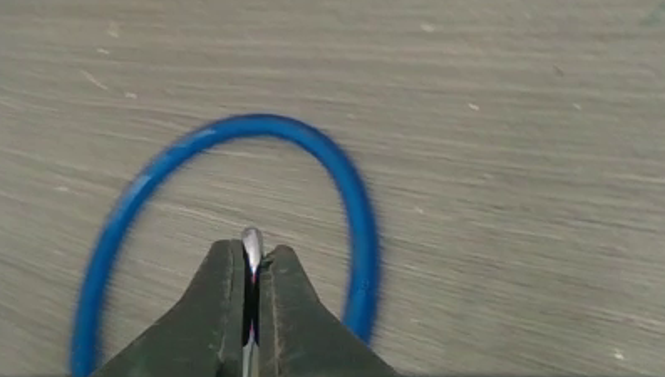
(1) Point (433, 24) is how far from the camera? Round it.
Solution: 36 centimetres
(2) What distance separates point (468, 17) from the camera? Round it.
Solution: 35 centimetres
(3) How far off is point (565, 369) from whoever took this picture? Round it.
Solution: 27 centimetres
